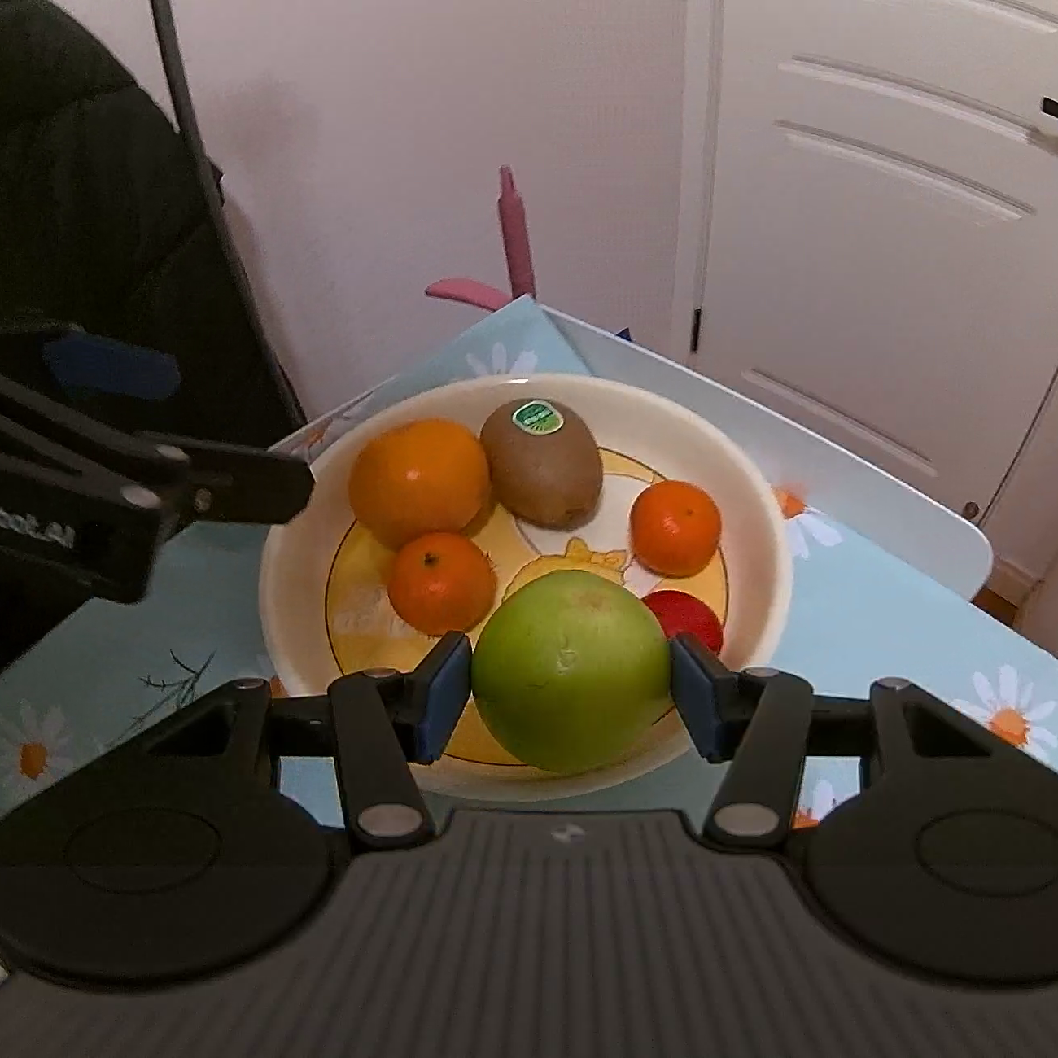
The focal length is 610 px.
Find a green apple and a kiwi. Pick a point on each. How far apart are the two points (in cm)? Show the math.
Green apple: pixel (573, 659), depth ≈ 12.3 cm
Kiwi: pixel (546, 465), depth ≈ 24.5 cm
Difference across the image ≈ 4.8 cm
Depth difference = 24.5 − 12.3 = 12.2 cm
Total distance = √(difference across the image² + depth difference²) = √(4.8² + 12.2²) = 13.1 cm
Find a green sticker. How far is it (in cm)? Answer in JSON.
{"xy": [537, 417], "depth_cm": 25.5}
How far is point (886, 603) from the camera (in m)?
0.23
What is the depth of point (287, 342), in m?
0.70
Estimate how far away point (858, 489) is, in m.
0.25
